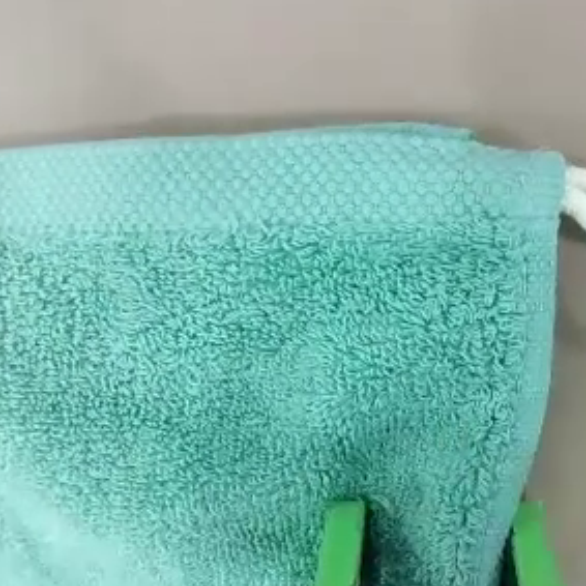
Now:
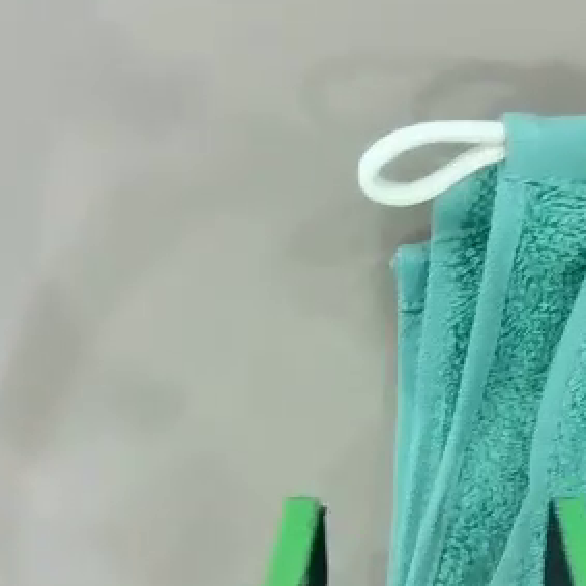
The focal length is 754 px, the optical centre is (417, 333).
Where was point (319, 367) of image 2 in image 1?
out of view
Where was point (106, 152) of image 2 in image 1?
out of view
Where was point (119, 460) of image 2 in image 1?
out of view
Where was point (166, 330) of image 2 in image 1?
out of view
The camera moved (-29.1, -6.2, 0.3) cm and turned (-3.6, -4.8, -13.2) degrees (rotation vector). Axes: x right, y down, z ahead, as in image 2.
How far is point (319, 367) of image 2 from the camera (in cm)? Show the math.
Match in image 1: out of view, so can't triangulate
Depth ≈ 21.2 cm
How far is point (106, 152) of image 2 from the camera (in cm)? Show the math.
Match in image 1: out of view, so can't triangulate
Depth ≈ 21.2 cm
